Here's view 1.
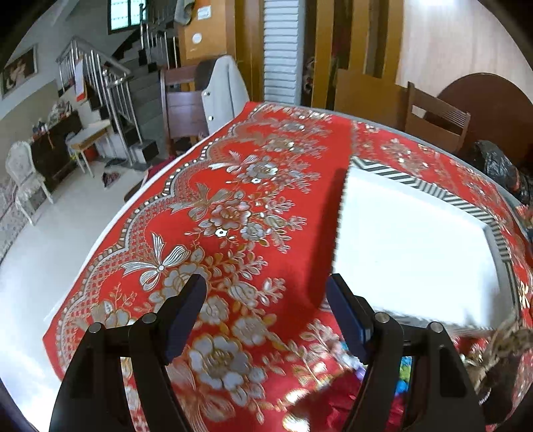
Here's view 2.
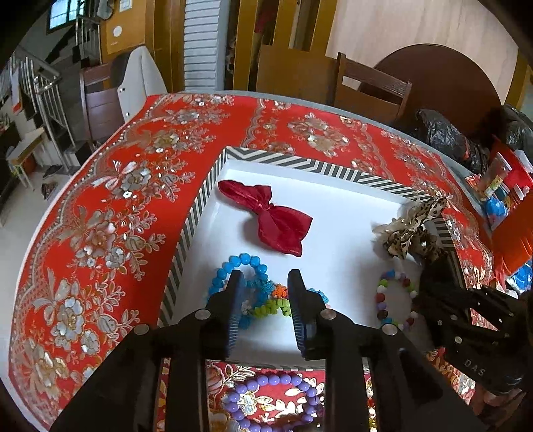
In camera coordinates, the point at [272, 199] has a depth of 10 in.
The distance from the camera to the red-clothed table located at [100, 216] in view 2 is 8 in.
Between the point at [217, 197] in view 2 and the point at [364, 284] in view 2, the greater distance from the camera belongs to the point at [217, 197] in view 2.
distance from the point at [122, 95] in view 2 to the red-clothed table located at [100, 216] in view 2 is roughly 31 in
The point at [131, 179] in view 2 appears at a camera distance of 10 in.
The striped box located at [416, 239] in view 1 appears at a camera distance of 9 in.
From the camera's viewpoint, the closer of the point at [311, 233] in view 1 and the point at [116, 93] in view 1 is the point at [311, 233] in view 1.
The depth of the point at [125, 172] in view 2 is 10 in.
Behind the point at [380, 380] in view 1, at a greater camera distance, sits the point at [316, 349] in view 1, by 4 in.
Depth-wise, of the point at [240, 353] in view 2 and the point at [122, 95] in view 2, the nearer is the point at [240, 353] in view 2.
